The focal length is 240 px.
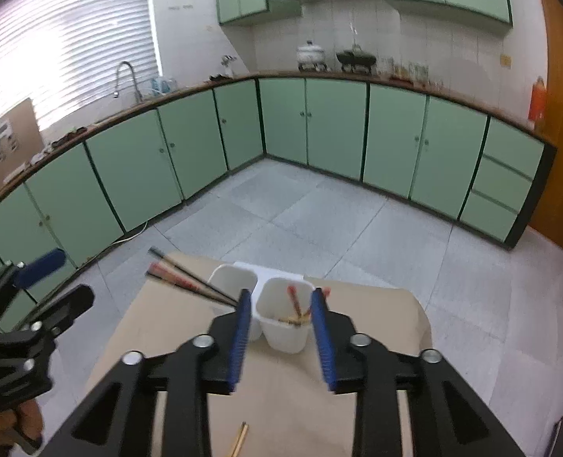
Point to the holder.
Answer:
(276,334)

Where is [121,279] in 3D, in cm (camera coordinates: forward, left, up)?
(113.7, 91.8, -28.6)

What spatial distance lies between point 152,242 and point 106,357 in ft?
3.77

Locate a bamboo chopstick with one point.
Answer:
(236, 451)

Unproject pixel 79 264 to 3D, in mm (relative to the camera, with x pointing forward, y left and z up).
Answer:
(1135, 1303, -225)

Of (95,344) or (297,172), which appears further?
(297,172)

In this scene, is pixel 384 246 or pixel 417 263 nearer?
pixel 417 263

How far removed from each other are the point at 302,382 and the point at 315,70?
192.6 cm

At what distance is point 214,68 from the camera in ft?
6.04

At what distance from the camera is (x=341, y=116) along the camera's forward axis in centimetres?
143.6

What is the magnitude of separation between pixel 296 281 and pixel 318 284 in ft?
0.48

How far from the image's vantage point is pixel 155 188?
1.41 m

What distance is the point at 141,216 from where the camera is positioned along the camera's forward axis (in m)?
1.42

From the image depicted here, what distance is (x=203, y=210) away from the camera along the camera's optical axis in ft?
5.20

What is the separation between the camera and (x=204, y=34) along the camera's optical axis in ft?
5.21

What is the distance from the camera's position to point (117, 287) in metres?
1.09

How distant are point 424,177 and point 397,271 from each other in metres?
0.64

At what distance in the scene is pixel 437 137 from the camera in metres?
1.08

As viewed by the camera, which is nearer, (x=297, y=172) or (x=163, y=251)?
(x=163, y=251)
